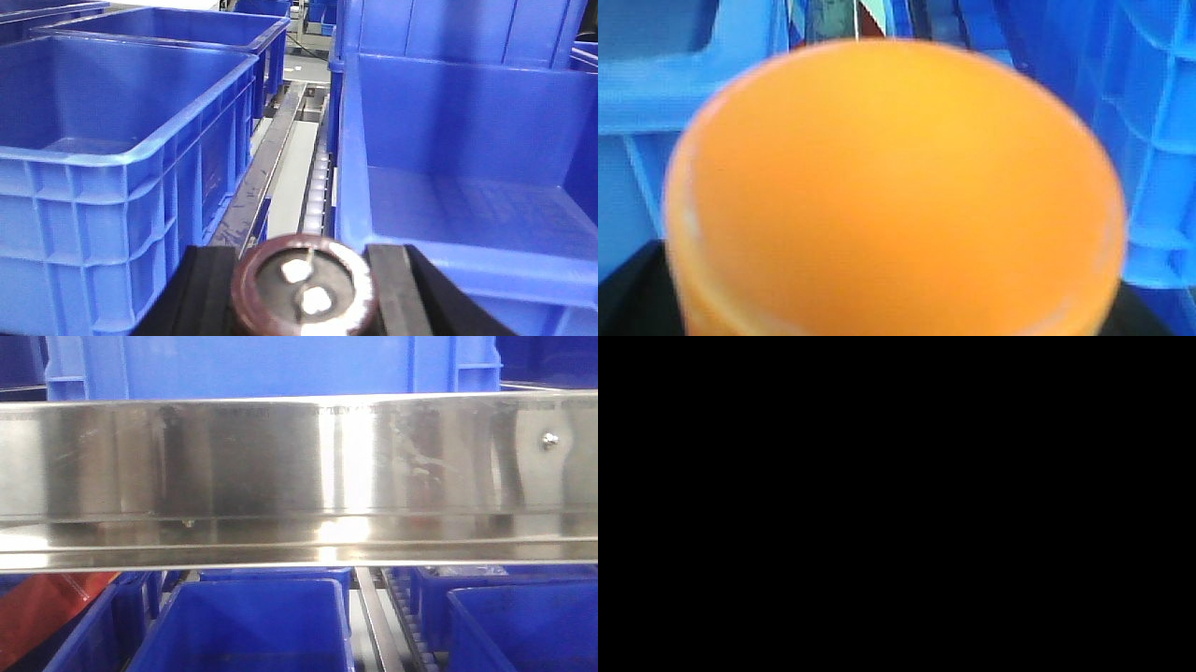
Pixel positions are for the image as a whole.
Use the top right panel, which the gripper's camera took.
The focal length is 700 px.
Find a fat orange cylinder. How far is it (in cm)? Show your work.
Location: (895, 201)
Endpoints: (667, 247), (1125, 247)
Size in pixels = 1125 − 667 = 458 px
True size ≈ 4.6 cm
Depth = focal length × true size ÷ size in pixels = 700 × 4.6 ÷ 458 = 7.0 cm
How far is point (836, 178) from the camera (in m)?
0.07
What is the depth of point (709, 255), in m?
0.07
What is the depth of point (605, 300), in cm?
8.7
